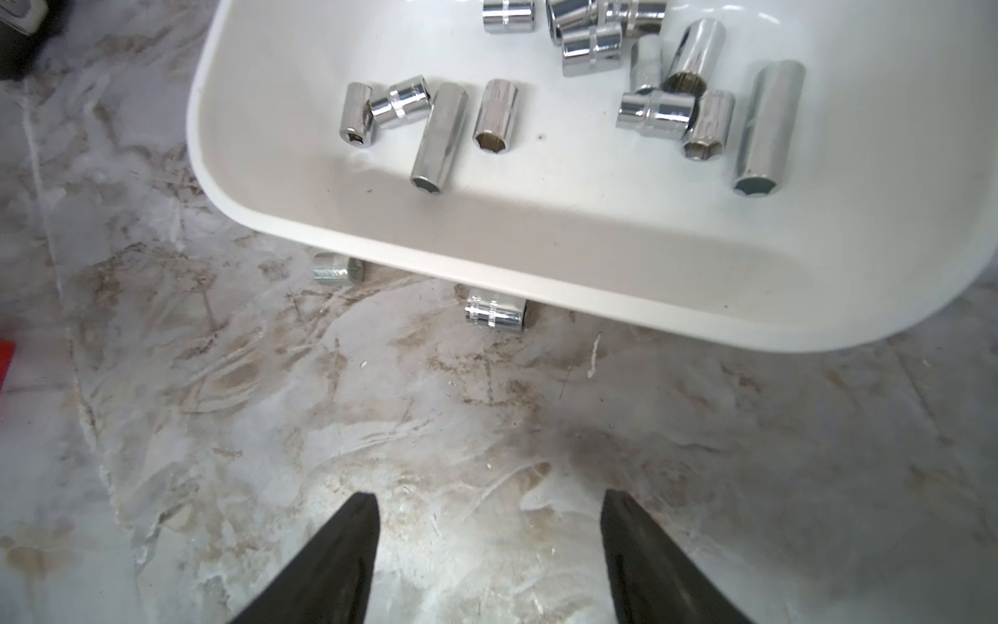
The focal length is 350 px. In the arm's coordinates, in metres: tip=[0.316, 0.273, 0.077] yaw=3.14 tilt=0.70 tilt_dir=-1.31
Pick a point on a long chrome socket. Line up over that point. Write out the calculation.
Long chrome socket: at (771, 120)
Spot straight below the gripper: (523, 464)
Offset right in the picture ≈ 0.103 m
Offset up in the picture ≈ 0.127 m
Picture right, in the arm's axes = (cos(yaw), sin(yaw)) = (cos(3.14), sin(3.14)) = (-1.000, 0.002)
Picture up, in the arm's axes = (-sin(yaw), cos(yaw)) = (-0.002, -1.000)
Move = offset right * picture right + offset up * picture up = 0.103 * (-1.000, 0.002) + 0.127 * (-0.002, -1.000) = (-0.103, -0.127) m
Goal = tip + move = (0.316, 0.273) + (-0.103, -0.127) = (0.213, 0.146) m
Distance to move = sqrt((-0.103)^2 + (-0.127)^2) = 0.164 m
Lined up before moving (within 0.02 m)? 0.164 >= 0.02, so no
